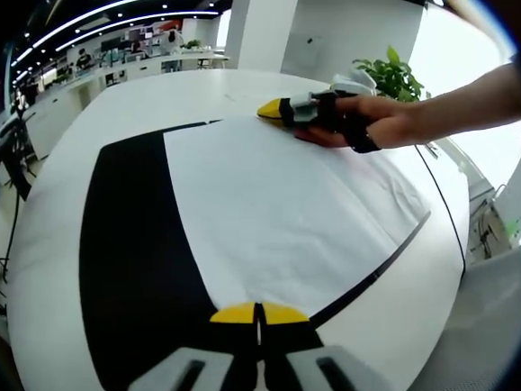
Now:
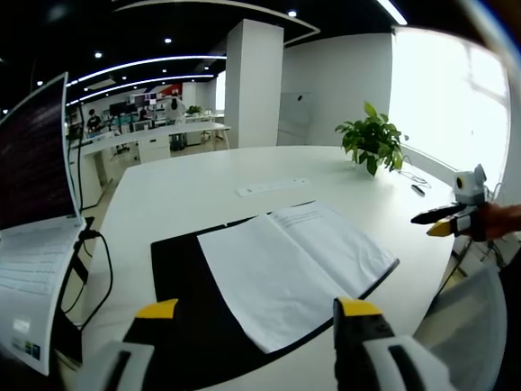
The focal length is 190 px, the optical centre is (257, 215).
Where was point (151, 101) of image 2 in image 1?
[147, 34]
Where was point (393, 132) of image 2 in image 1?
[414, 84]
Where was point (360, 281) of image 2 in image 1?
[399, 221]
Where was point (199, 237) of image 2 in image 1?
[165, 134]
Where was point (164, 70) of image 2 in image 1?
[164, 6]
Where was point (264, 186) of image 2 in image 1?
[265, 96]
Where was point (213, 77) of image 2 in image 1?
[218, 14]
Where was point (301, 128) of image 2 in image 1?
[307, 70]
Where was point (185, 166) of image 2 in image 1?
[172, 78]
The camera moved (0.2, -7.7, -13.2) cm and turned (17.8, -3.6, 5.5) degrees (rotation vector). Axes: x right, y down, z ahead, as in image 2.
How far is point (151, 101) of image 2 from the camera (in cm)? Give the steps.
Same point in image 1: (147, 34)
Lens distortion: too large to triangulate
Depth ~ 366.6 cm
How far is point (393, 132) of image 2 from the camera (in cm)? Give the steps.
Same point in image 1: (414, 84)
Lens distortion: too large to triangulate
Depth ~ 70.4 cm
